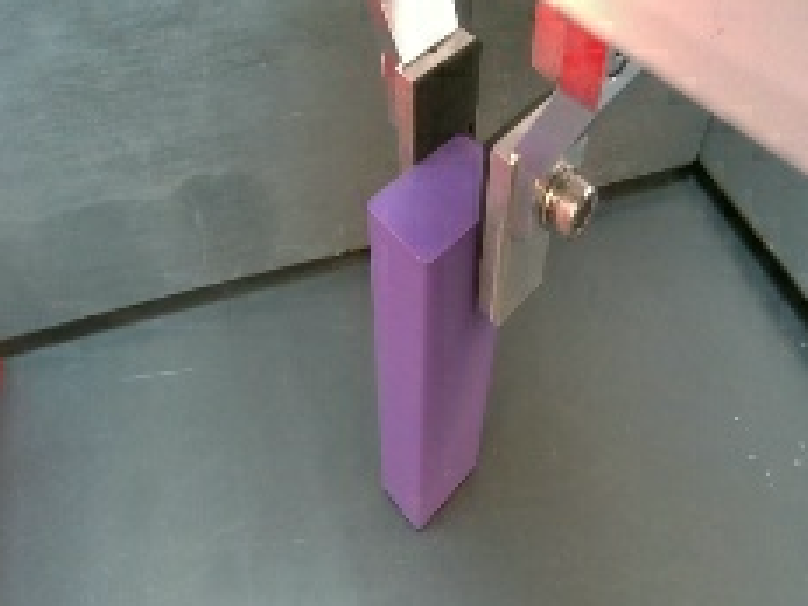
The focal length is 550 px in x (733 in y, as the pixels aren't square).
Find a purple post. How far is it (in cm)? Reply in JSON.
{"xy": [431, 345], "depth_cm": 14.4}
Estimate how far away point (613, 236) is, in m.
0.276
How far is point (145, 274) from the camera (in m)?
0.242
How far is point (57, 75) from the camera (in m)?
0.226
